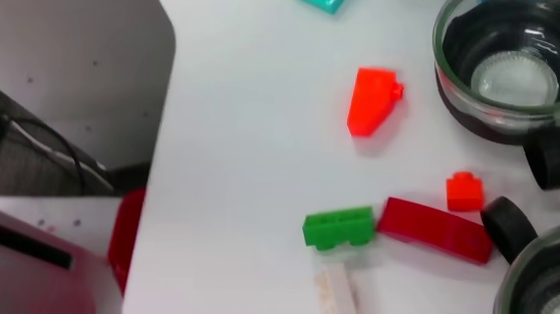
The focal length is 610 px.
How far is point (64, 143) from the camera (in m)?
0.94
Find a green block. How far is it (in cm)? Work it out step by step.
Pixel: (326, 229)
Opposite edges: (303, 234), (375, 224)
Apparent size = √((375 - 303)² + (234 - 224)²) = 73 px
Physical size ≈ 3.2 cm
Distance = focal length × physical size / apparent size = 610 × 3.2 / 73 = 26.7 cm
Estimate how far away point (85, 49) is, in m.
0.76
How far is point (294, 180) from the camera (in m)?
0.30
